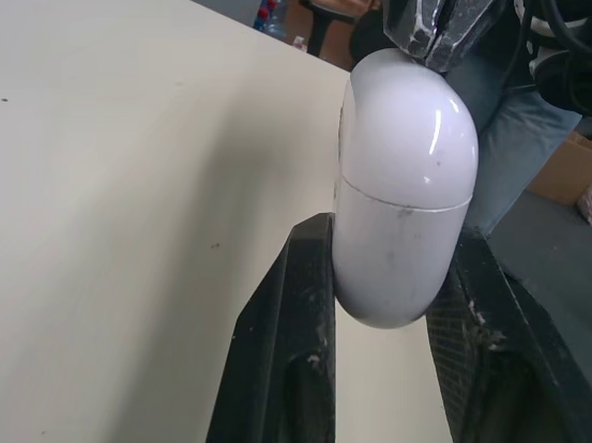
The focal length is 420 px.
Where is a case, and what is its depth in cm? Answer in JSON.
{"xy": [407, 217], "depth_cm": 6.1}
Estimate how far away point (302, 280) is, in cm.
6.5
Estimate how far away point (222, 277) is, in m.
0.19
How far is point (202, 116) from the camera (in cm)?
29.7
